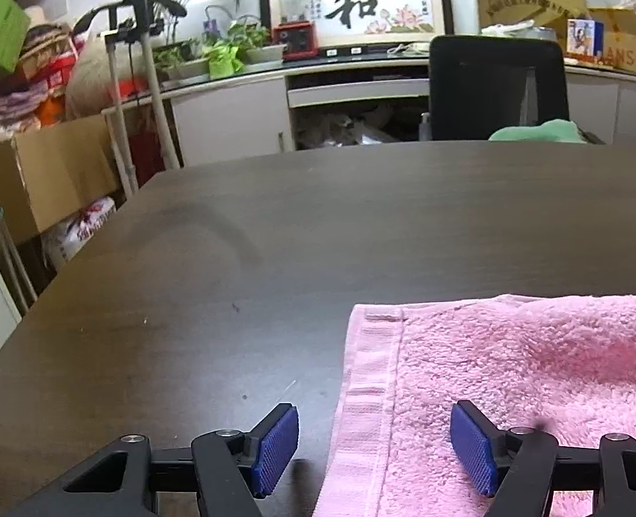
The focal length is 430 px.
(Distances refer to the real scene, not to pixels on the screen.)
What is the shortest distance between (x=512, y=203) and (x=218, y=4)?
185.0cm

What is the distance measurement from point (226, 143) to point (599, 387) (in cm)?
150.9

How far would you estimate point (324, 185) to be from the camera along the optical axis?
0.427 meters

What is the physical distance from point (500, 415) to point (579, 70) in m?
1.642

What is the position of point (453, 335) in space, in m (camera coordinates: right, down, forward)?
(0.061, 0.035, 0.188)

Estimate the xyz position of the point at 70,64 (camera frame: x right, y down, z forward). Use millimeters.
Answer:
(-1160, -919, 1613)

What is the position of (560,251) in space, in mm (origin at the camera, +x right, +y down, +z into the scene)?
(170, -8, 272)

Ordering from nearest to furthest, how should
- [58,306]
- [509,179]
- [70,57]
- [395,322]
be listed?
[395,322] → [58,306] → [509,179] → [70,57]

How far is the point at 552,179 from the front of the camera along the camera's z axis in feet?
1.316

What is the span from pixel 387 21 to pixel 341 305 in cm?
191.1

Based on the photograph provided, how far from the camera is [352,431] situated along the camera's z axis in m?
0.160

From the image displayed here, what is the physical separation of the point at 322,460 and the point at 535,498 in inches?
4.13

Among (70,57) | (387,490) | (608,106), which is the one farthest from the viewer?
(70,57)

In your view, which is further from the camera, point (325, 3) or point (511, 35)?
point (325, 3)

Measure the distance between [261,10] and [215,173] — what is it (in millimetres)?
1646

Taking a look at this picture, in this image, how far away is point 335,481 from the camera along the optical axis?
141 mm

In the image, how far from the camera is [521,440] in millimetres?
90

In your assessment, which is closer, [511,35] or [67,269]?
[67,269]

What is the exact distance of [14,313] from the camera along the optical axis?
3.218 ft

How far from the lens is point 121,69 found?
4.989ft

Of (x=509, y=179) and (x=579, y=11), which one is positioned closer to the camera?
(x=509, y=179)

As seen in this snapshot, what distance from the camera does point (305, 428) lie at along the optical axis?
17.0 centimetres

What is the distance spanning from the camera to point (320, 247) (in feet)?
1.022
